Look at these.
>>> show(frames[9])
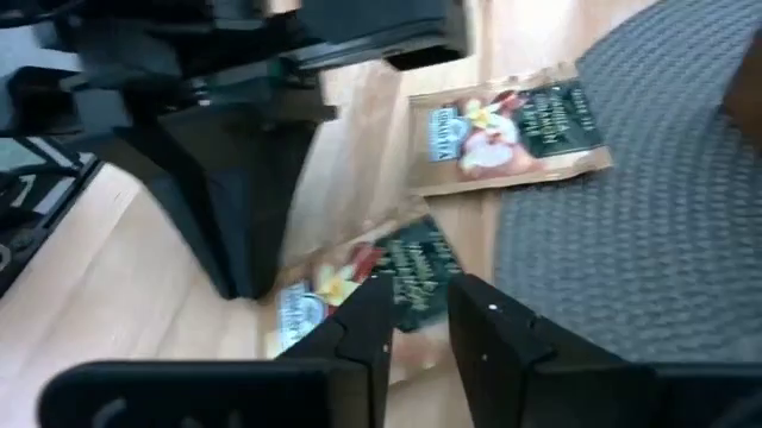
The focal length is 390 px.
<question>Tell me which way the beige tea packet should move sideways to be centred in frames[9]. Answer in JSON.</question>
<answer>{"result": "left"}</answer>
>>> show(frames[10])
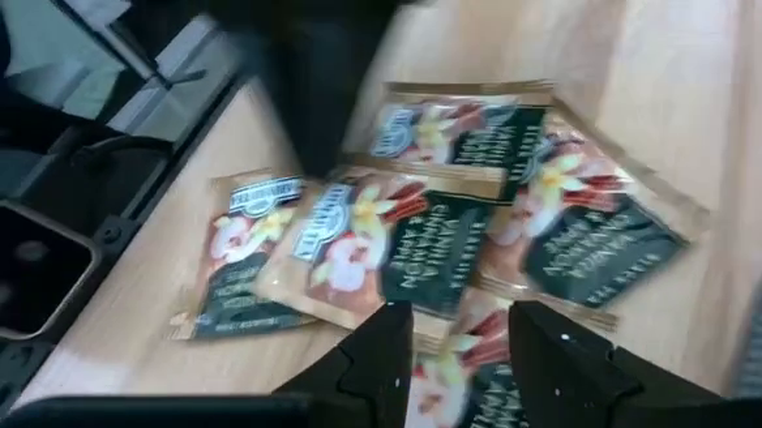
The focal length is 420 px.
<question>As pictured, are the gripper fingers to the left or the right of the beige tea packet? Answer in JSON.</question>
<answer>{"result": "right"}</answer>
